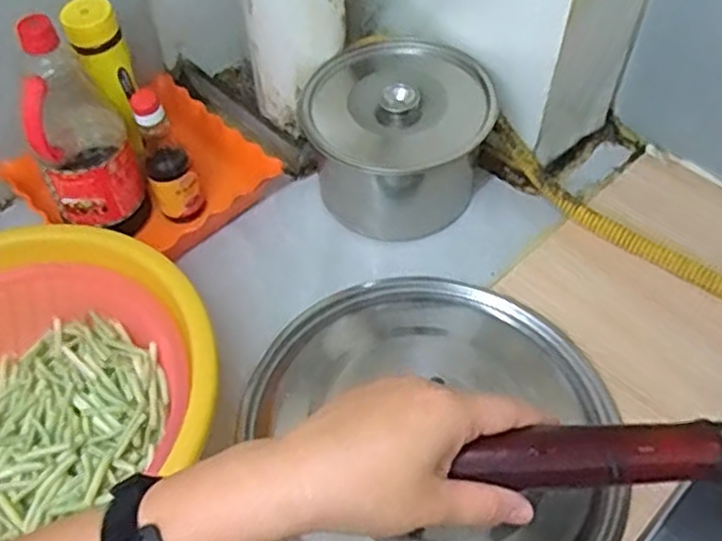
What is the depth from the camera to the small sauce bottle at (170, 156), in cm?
78.6
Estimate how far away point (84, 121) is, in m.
0.71
